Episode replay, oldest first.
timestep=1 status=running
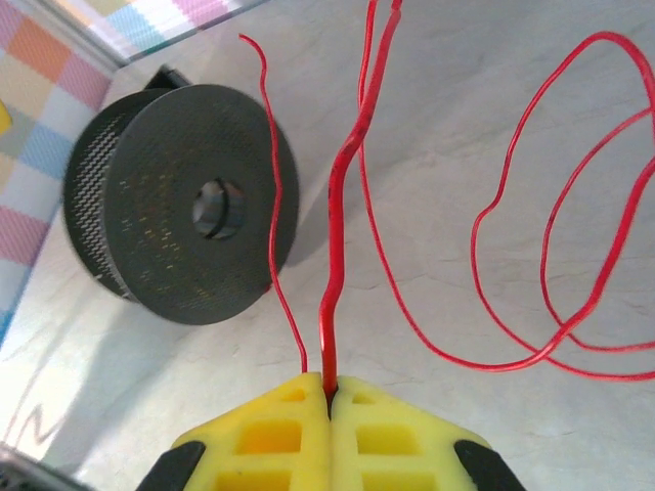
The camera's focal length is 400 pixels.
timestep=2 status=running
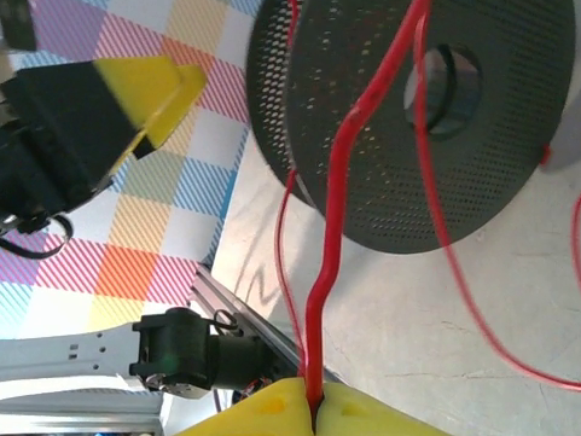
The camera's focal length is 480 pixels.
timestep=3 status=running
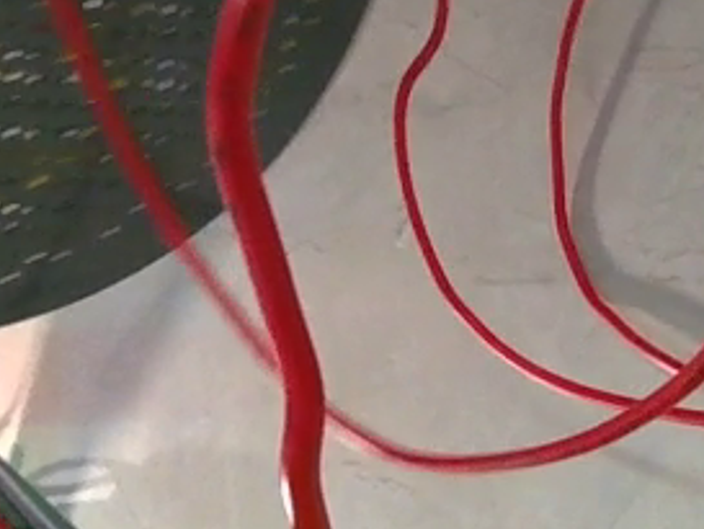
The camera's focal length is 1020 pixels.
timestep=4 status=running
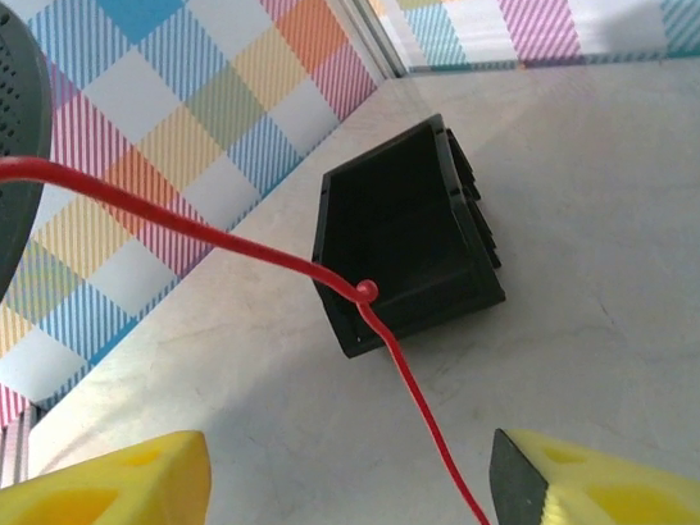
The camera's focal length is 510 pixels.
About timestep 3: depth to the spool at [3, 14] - 0.173 m
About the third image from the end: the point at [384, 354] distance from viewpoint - 0.406 m
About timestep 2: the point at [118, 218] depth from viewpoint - 0.790 m
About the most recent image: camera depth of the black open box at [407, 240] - 0.465 m
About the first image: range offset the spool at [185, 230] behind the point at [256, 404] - 0.232 m
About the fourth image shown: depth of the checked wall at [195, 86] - 0.686 m
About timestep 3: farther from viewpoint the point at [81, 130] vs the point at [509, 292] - The point at [509, 292]
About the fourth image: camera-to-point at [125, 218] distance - 0.687 m
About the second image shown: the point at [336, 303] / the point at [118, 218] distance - 0.458 m
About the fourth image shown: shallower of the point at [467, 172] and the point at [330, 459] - The point at [330, 459]
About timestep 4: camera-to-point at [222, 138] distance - 0.724 m
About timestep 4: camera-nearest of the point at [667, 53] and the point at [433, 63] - The point at [667, 53]
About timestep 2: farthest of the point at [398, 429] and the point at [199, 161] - The point at [199, 161]
